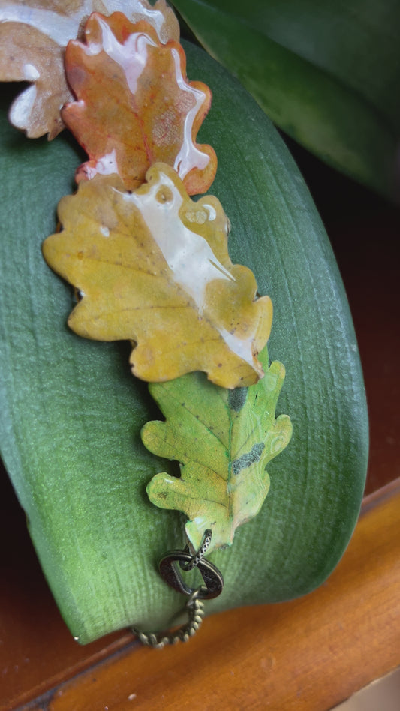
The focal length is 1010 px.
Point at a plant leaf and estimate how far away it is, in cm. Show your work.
Position in the image: (160, 278)
Edge pixels: (75, 195), (260, 375)
Apparent size = √((260 − 75)² + (375 − 195)²) = 258 px
True size ≈ 4.2 cm
Depth = focal length × true size ÷ apparent size = 1010 × 4.2 ÷ 258 = 16.4 cm
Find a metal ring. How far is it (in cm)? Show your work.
Position in the image: (201, 566)
Edge pixels: (160, 562), (222, 588)
Apparent size = √((222 − 160)² + (588 − 562)²) = 67 px
True size ≈ 1.3 cm
Depth = focal length × true size ÷ apparent size = 1010 × 1.3 ÷ 67 = 19.6 cm
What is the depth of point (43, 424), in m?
0.170
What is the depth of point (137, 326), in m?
0.165
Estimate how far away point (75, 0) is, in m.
0.166
